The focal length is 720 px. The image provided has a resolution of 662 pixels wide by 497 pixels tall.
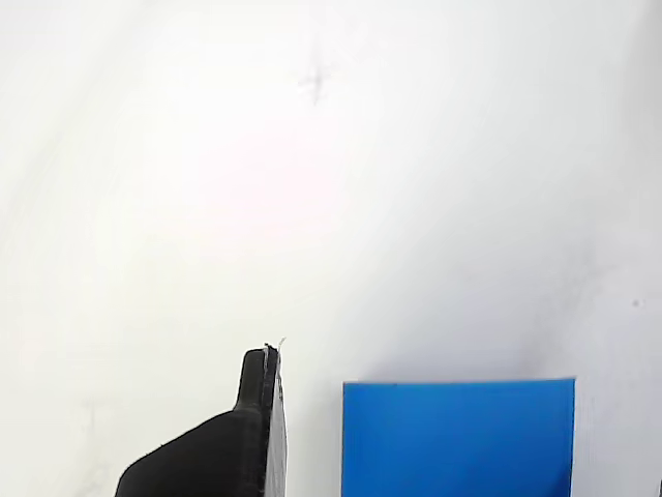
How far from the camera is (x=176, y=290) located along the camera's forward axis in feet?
0.676

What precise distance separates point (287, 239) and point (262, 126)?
3.6cm

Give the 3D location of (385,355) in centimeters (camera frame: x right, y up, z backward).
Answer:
(1.0, -2.9, -19.8)

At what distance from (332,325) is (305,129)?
0.059 metres

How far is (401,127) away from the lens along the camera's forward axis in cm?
21.0

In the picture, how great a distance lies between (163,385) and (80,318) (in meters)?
0.035

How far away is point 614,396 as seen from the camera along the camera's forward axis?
19.2cm

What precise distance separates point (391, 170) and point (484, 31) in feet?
0.184

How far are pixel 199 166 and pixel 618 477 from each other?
0.519ft

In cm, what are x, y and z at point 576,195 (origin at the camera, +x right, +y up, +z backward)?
(6.7, 1.7, -20.3)

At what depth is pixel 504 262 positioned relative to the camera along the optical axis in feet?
0.660

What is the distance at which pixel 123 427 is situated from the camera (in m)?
0.200

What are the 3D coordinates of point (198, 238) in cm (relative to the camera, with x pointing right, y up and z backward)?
(-4.5, 0.4, -20.8)

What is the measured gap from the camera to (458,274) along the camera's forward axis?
0.201m

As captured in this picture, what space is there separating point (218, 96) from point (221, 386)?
89mm

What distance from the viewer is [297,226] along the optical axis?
20.7cm

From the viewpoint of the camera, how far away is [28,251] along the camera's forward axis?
0.212m

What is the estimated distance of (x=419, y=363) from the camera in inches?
7.77
